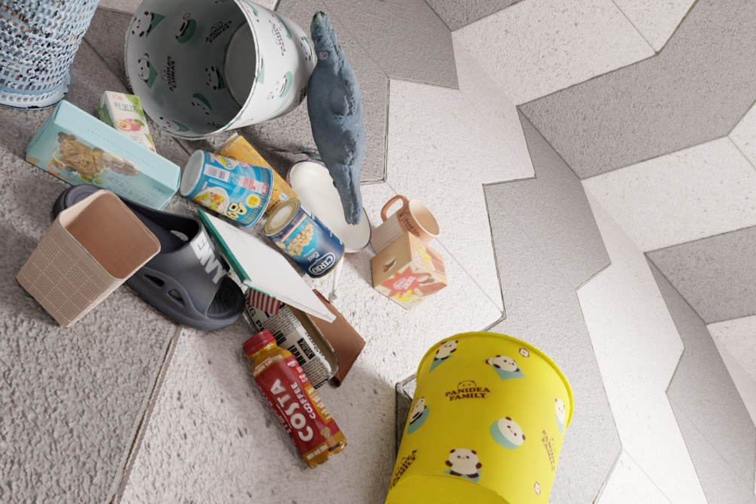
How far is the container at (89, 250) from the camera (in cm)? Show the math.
Endpoints: (35, 300), (132, 212)
Physical span ≈ 13.8 cm
Span in pixels = √((132 − 35)² + (300 − 212)²) = 131 px
Focal length ≈ 690 px
Depth = focal length × physical span / span in pixels = 690 × 13.8 / 131 = 72.7 cm
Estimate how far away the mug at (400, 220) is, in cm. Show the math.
Endpoints: (372, 230), (439, 230)
Physical span ≈ 12.6 cm
Span in pixels = 439 − 372 = 67 px
Depth = focal length × physical span / span in pixels = 690 × 12.6 / 67 = 129.8 cm
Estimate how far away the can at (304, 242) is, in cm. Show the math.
Endpoints: (273, 209), (334, 268)
Physical span ≈ 13.0 cm
Span in pixels = √((334 − 273)² + (268 − 209)²) = 85 px
Depth = focal length × physical span / span in pixels = 690 × 13.0 / 85 = 105.5 cm
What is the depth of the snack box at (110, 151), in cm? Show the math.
Endpoints: (40, 127), (169, 202)
Physical span ≈ 18.6 cm
Span in pixels = √((169 − 40)² + (202 − 127)²) = 149 px
Depth = focal length × physical span / span in pixels = 690 × 18.6 / 149 = 86.1 cm
